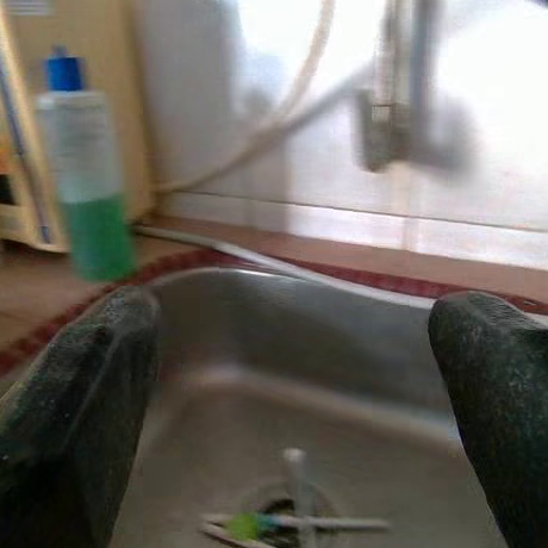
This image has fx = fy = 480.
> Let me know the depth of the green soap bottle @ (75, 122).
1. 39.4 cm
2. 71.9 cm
1
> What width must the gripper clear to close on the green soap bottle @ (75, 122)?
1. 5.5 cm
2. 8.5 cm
1
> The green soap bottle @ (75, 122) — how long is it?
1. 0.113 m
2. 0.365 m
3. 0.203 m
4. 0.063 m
3
